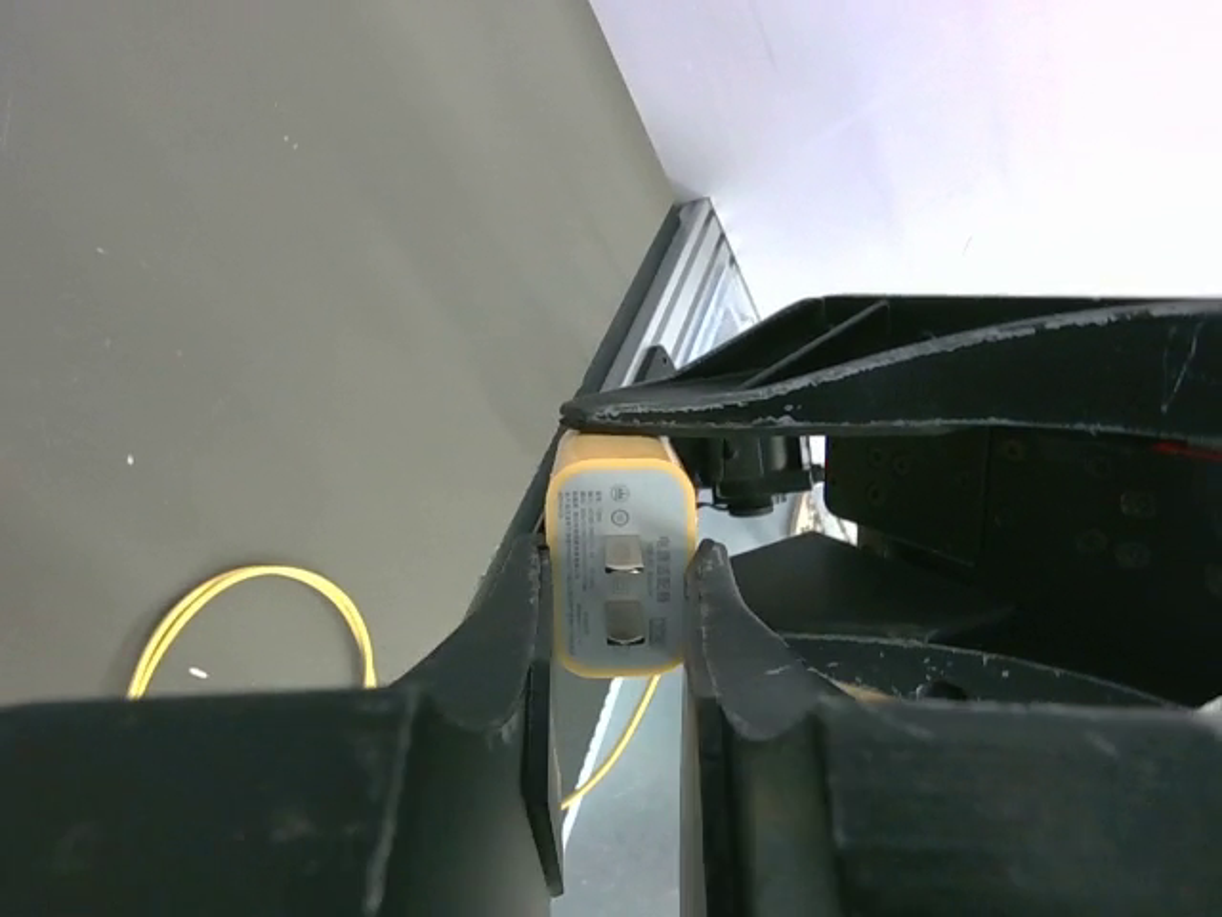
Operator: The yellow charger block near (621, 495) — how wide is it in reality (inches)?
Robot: 1.0 inches.
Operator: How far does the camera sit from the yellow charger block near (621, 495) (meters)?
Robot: 0.134 meters.
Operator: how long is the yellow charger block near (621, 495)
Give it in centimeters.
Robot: 4.5 centimeters.
